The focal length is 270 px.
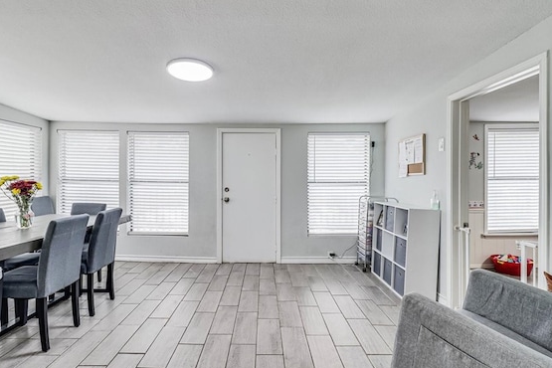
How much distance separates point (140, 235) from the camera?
419 cm

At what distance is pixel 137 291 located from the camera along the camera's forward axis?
3.02 meters

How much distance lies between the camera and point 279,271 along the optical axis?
12.7 feet

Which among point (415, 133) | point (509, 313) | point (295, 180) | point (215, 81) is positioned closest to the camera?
point (509, 313)

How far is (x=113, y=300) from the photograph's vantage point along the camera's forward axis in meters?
2.77

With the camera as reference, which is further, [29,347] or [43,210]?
[43,210]

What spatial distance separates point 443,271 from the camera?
278 cm

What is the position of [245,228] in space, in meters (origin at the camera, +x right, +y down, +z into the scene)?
(-0.49, 0.69, 4.24)

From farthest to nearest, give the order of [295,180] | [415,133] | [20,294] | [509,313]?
[295,180] → [415,133] → [20,294] → [509,313]

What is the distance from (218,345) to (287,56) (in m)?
2.24

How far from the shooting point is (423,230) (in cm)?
282

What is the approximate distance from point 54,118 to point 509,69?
529 cm

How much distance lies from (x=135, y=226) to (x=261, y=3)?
12.6ft

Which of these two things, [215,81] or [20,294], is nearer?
[20,294]

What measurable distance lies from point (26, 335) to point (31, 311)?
1.84 ft

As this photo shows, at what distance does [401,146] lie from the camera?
11.9 ft

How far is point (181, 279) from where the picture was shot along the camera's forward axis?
3.44 metres

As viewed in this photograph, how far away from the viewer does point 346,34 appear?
1.80 metres

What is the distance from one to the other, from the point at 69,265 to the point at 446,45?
3.24 meters

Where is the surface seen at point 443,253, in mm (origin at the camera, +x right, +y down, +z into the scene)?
(1630, 682, 2778)

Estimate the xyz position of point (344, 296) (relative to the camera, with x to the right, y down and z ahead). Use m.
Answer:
(0.74, 1.24, 3.02)

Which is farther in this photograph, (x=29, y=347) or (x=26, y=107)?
(x=26, y=107)

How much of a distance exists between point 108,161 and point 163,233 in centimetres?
142
